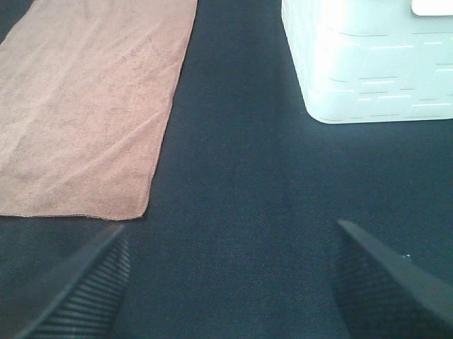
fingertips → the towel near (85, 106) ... 0.429 m
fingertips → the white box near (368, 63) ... 0.349 m
